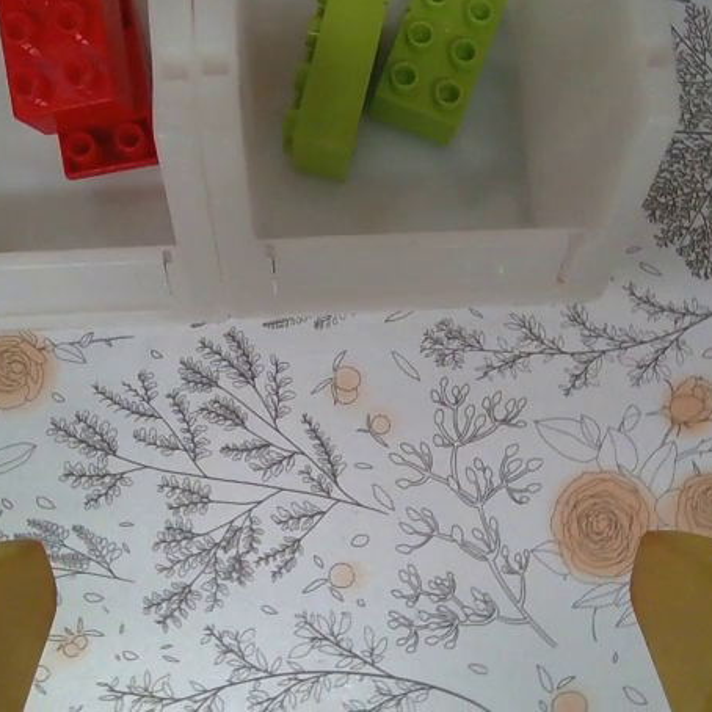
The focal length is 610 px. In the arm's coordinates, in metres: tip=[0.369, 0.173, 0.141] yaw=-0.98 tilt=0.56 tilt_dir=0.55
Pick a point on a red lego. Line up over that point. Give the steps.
Red lego: pixel (118, 146)
Spot straight below the gripper: (330, 478)
Error right in the picture: about -0.068 m
Error up in the picture: about 0.111 m
Picture right, in the arm's axes = (cos(yaw), sin(yaw)) = (cos(-0.98), sin(-0.98)) = (0.557, -0.830)
Picture up, in the arm's axes = (-sin(yaw), cos(yaw)) = (0.830, 0.557)
Move = error right * picture right + error up * picture up = -0.068 * (0.557, -0.830) + 0.111 * (0.830, 0.557) = (0.054, 0.118) m
New position = tip + move = (0.369, 0.173) + (0.054, 0.118) = (0.423, 0.291) m
Length of the move = sqrt(0.054^2 + 0.118^2) = 0.130 m
Lined up before the move (within 0.02 m)? 0.130 >= 0.02, so no
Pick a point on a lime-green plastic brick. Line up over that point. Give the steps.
Lime-green plastic brick: pixel (449, 29)
Spot straight below the gripper: (330, 478)
Error right in the picture: about 0.043 m
Error up in the picture: about 0.153 m
Picture right, in the arm's axes = (cos(yaw), sin(yaw)) = (cos(-0.98), sin(-0.98)) = (0.557, -0.830)
Picture up, in the arm's axes = (-sin(yaw), cos(yaw)) = (0.830, 0.557)
Move = error right * picture right + error up * picture up = 0.043 * (0.557, -0.830) + 0.153 * (0.830, 0.557) = (0.151, 0.050) m
New position = tip + move = (0.369, 0.173) + (0.151, 0.050) = (0.520, 0.223) m
Length of the move = sqrt(0.151^2 + 0.050^2) = 0.159 m
Lined up before the move (within 0.02 m)? 0.159 >= 0.02, so no
